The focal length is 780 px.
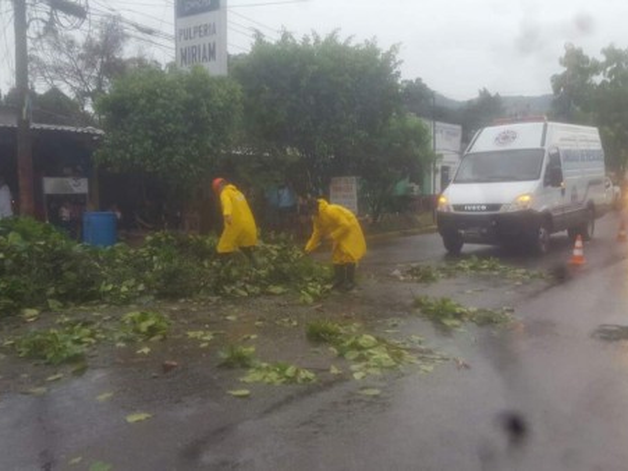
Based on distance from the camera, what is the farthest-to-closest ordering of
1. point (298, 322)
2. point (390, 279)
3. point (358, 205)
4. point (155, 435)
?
point (358, 205)
point (390, 279)
point (298, 322)
point (155, 435)

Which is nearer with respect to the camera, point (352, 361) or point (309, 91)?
point (352, 361)

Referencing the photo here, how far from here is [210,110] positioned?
1629 centimetres

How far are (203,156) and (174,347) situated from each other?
932 cm

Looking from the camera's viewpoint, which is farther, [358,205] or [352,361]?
[358,205]

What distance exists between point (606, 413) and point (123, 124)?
12805mm

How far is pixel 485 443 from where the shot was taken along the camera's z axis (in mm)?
4954

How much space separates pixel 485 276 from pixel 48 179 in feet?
33.9

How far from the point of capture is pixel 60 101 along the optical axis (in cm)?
3190

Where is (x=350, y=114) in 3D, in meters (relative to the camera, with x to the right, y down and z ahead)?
(0.89, -2.95, 18.98)

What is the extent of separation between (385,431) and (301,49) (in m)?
14.4

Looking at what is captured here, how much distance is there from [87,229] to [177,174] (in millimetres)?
2167

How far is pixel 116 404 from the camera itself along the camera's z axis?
5.90m

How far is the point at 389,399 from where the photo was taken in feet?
19.4

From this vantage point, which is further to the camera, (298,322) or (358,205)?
(358,205)

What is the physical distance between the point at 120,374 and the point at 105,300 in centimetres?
331

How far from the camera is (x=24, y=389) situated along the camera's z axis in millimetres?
6385

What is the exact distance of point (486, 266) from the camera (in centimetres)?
1357

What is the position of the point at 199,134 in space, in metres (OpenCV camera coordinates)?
(-2.41, -2.13, 16.38)

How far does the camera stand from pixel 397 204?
23.6 m

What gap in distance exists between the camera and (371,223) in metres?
23.5

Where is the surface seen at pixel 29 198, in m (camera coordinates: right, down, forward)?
(-5.65, -0.73, 15.43)

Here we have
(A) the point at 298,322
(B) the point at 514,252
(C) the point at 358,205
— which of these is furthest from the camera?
(C) the point at 358,205
